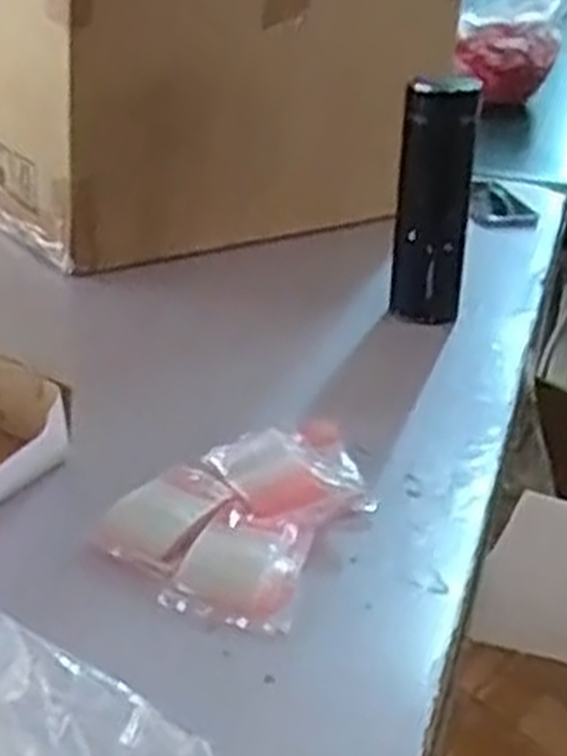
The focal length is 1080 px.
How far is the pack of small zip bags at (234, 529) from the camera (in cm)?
71.2
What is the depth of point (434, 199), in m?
0.956
